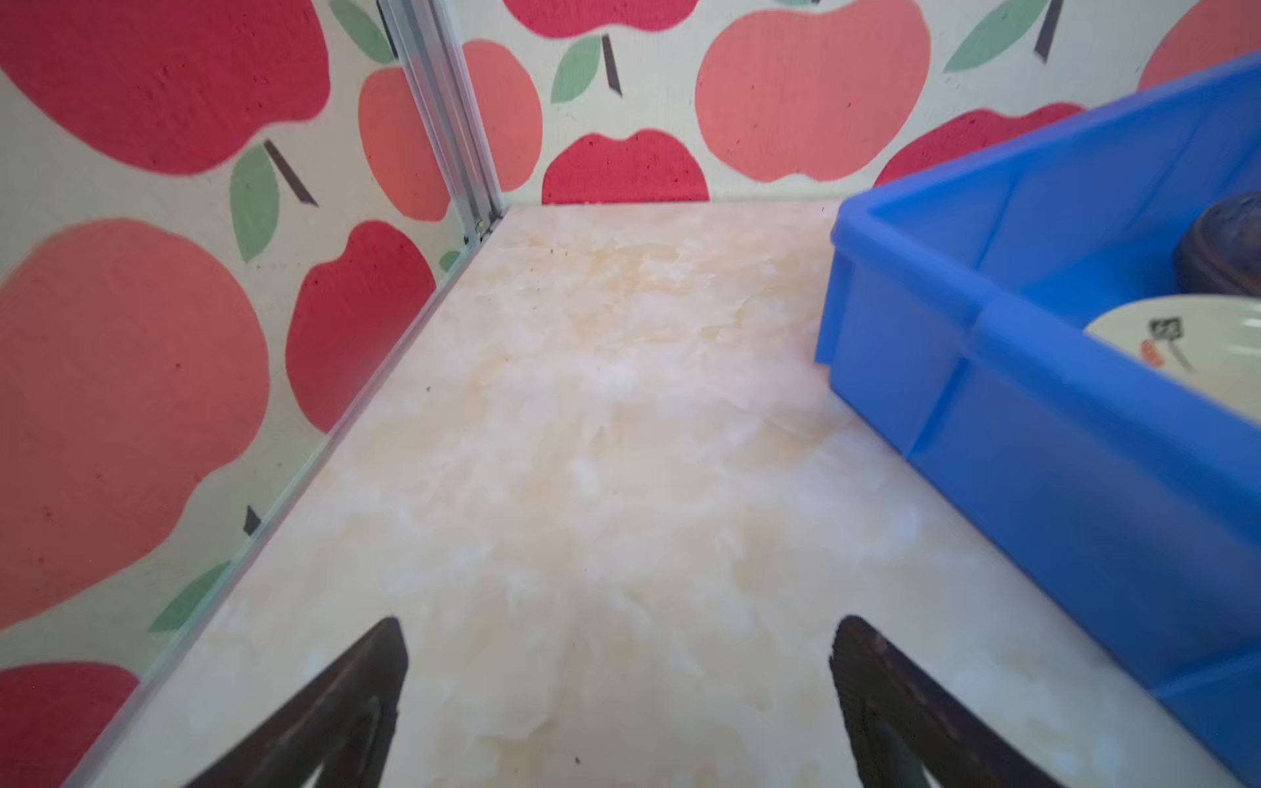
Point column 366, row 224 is 45 mm above the table.
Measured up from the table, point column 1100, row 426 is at 87 mm.
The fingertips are 90 mm off the table.
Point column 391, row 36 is 142 mm above the table.
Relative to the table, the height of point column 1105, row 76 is 62 mm.
